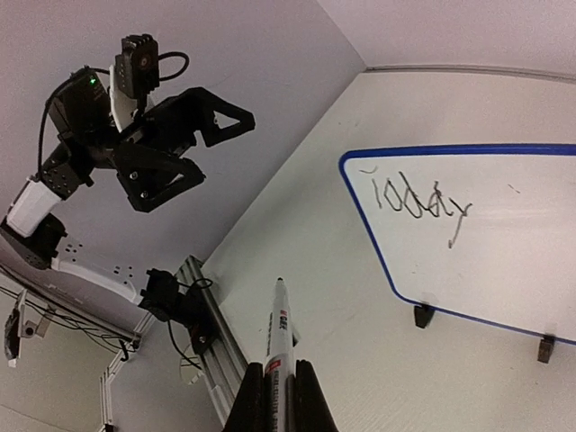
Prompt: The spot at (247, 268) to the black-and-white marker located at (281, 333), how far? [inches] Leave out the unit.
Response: 21.7

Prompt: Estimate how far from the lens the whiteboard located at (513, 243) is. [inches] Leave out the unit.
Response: 7.6

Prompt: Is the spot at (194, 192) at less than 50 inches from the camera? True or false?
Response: True.

